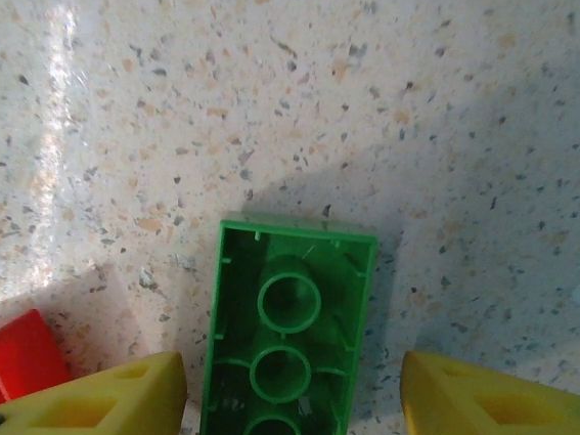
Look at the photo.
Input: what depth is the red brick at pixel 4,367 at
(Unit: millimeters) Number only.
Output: 81
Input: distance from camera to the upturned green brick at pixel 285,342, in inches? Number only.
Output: 3.4
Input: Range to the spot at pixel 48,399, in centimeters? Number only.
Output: 6.7
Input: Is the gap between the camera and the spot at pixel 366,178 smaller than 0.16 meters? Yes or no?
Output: Yes.
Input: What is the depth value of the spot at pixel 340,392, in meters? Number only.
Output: 0.089
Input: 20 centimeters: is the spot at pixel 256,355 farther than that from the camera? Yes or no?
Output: No.
